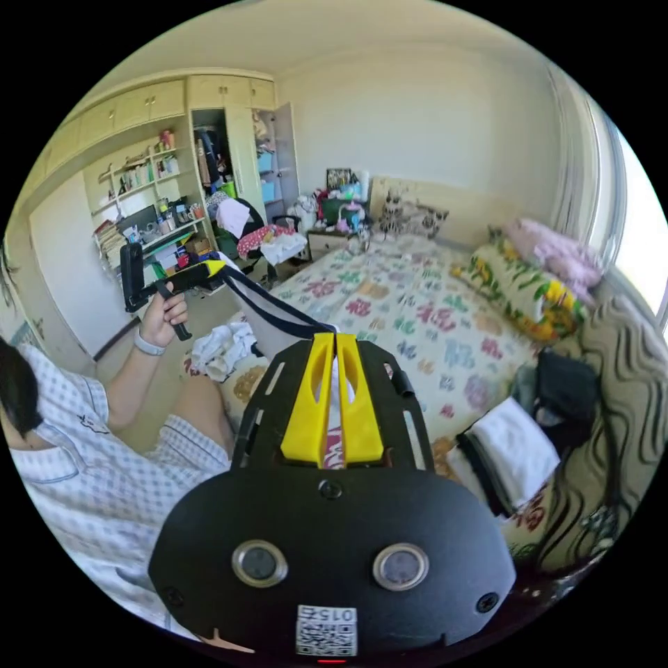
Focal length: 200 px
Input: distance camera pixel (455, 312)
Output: roughly 950 mm
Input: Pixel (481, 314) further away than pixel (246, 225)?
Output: no
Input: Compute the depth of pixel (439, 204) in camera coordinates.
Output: roughly 1541 mm
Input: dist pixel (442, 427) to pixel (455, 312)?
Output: roughly 672 mm
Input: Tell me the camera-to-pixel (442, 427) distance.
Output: roughly 536 mm
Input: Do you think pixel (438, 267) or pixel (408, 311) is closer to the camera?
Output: pixel (408, 311)
